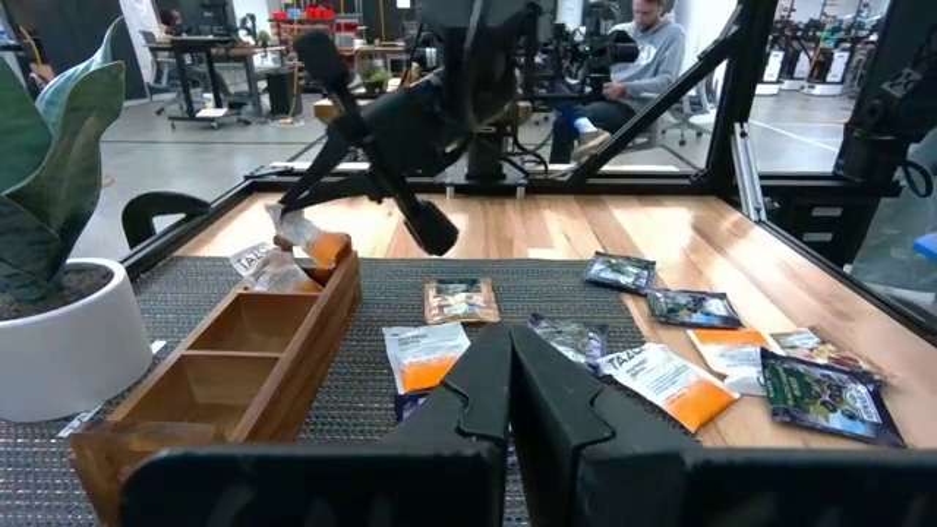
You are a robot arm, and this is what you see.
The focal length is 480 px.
**Question:** If this picture were projected onto a translucent screen, which side would the white pot located at x=76, y=356 be on for someone watching from behind it: left or right?
**Answer:** Right.

**Question:** To tow the wooden tray located at x=229, y=393 toward the nearer side edge of the picture, do you pull it left?
**Answer:** Yes.

